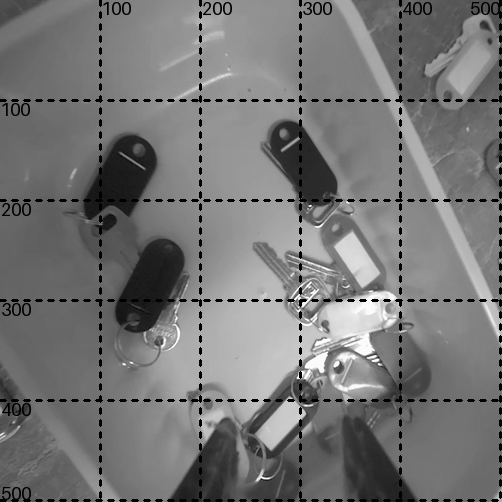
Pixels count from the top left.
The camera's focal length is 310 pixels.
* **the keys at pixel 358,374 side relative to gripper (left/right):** right
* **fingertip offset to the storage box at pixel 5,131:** left: 10.9 cm, up: 7.3 cm and forward: 6.5 cm
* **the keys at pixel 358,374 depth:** 18.5 cm
